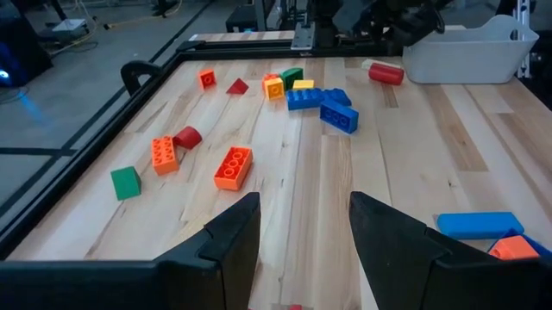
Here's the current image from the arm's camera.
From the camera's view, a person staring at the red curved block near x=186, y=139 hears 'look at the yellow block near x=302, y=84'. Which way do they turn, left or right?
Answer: right
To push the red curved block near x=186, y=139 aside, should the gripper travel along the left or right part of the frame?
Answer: left
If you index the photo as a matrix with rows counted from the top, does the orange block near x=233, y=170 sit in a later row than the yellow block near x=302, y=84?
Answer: yes
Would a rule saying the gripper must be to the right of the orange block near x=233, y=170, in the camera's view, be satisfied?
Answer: yes
